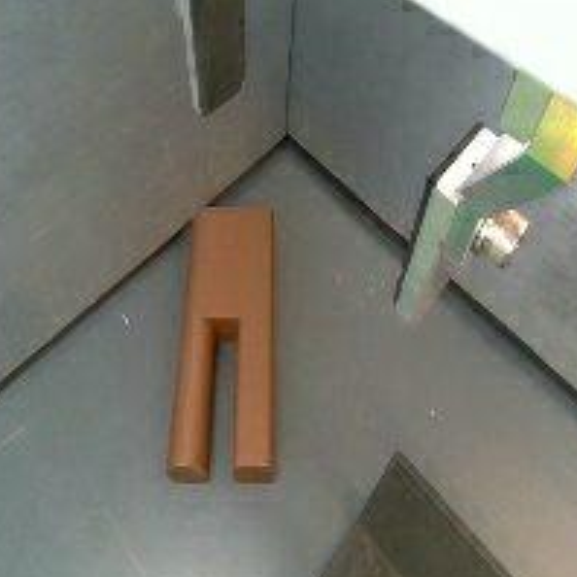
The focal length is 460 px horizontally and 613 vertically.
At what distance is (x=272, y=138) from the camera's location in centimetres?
39.9

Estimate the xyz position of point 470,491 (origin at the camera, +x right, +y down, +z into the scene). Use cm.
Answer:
(11.1, 9.2, 28.2)

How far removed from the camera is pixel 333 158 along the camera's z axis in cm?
38.5

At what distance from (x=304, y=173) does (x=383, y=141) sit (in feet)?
0.24

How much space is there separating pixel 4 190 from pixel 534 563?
368 mm

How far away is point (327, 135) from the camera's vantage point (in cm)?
38.8

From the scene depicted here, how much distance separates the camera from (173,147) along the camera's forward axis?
351mm

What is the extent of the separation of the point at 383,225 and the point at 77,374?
0.24 m

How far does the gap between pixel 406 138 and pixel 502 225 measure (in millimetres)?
259

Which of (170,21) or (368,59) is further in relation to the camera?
(368,59)

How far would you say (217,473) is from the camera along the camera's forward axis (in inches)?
11.15

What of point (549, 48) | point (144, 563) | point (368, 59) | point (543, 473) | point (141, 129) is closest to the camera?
point (549, 48)

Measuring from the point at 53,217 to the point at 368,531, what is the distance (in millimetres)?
255

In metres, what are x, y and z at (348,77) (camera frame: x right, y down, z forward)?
(0.050, -0.133, 0.379)

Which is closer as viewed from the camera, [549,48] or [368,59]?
[549,48]

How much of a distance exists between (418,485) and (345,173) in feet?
0.67

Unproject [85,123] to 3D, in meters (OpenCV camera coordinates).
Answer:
(-0.144, -0.088, 0.316)

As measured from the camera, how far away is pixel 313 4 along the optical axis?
0.39 meters

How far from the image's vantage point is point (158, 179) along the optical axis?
34.6cm

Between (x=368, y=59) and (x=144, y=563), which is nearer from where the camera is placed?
(x=144, y=563)

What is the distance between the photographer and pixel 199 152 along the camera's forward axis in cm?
36.3

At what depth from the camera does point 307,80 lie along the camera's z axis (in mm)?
397

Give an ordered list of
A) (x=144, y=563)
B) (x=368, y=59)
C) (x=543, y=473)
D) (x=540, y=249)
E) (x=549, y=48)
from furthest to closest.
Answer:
(x=368, y=59) → (x=540, y=249) → (x=543, y=473) → (x=144, y=563) → (x=549, y=48)
